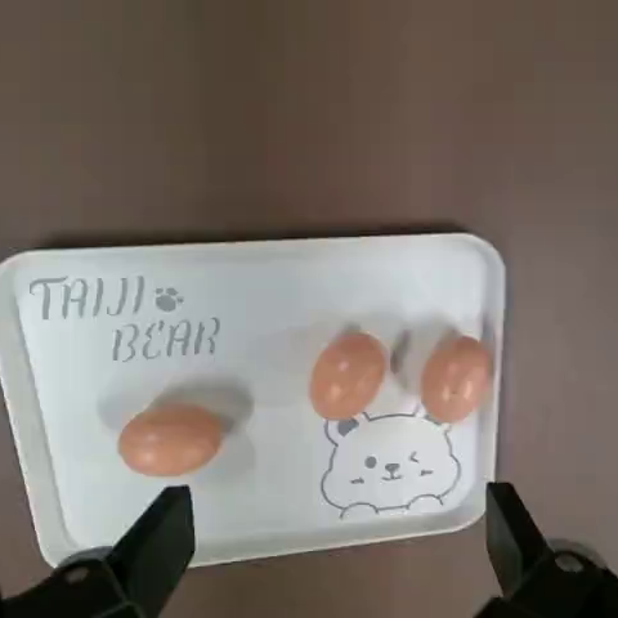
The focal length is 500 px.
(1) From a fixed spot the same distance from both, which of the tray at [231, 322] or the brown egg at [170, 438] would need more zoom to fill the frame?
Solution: the brown egg
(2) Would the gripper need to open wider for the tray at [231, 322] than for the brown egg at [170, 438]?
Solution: yes
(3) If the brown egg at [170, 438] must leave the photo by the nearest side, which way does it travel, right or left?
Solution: left
